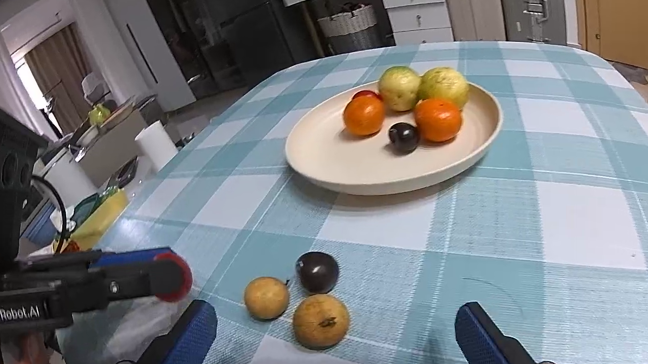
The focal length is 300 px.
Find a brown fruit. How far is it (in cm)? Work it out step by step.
Position in the image: (264, 298)
Opposite edges: (266, 276), (266, 321)
Span in pixels = 321 - 276 = 45 px
Actual span: about 2.6 cm
Depth = focal length * actual span / span in pixels = 300 * 2.6 / 45 = 17.3 cm
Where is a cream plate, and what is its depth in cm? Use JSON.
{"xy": [322, 162], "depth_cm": 27.2}
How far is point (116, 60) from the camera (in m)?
2.271
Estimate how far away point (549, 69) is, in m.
0.303
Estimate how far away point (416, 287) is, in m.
0.161
